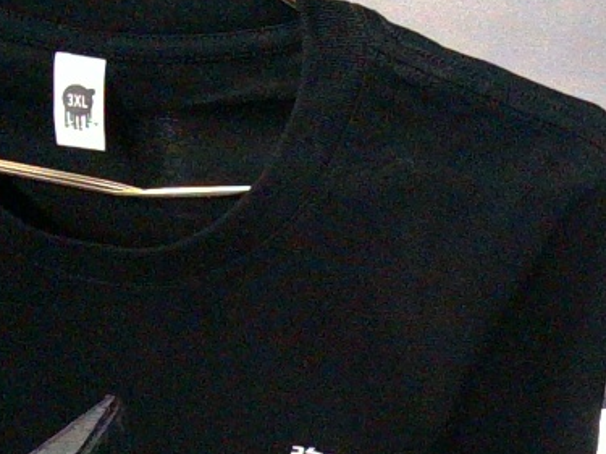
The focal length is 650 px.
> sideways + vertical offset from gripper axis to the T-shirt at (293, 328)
left 22 mm, down 75 mm
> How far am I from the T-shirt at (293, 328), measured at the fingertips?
167 mm
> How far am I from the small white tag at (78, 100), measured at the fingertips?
187 mm
